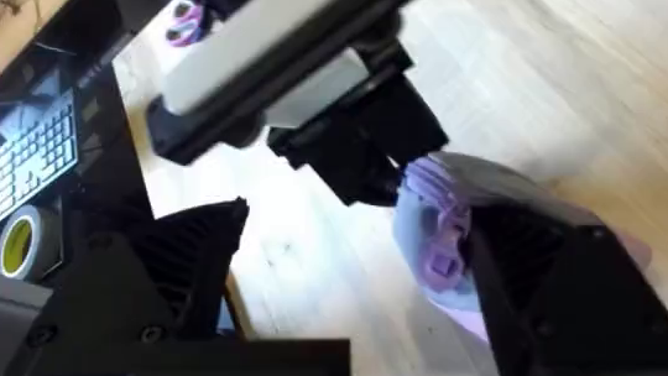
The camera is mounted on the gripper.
The depth of point (646, 182) is 13.0 inches.
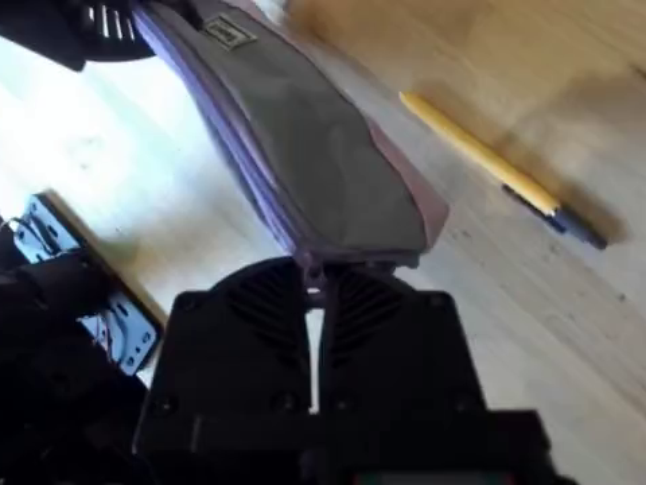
The depth of point (150, 139) is 16.7 inches.
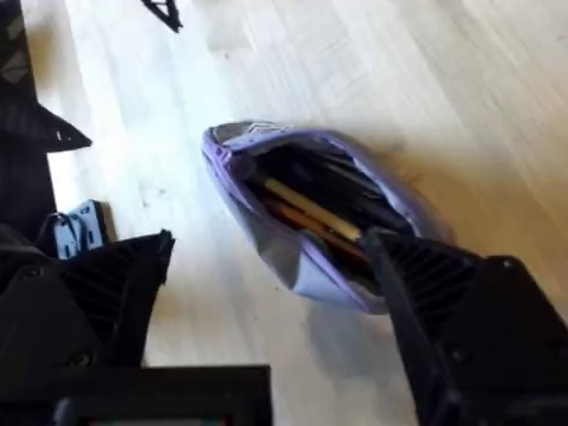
The depth of the bag at pixel (308, 253) is 11.9 inches.
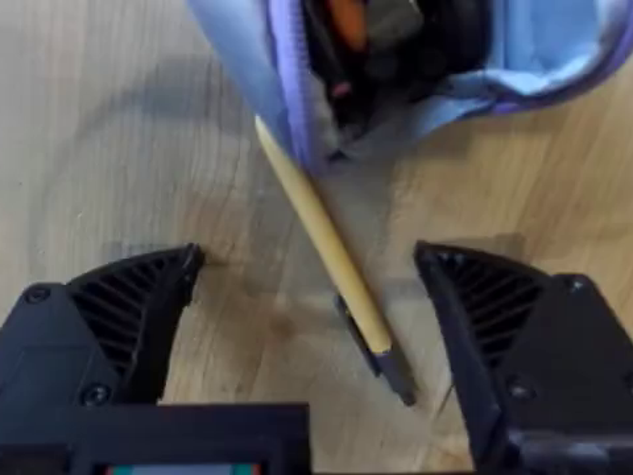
The depth of point (77, 45) is 6.9 inches.
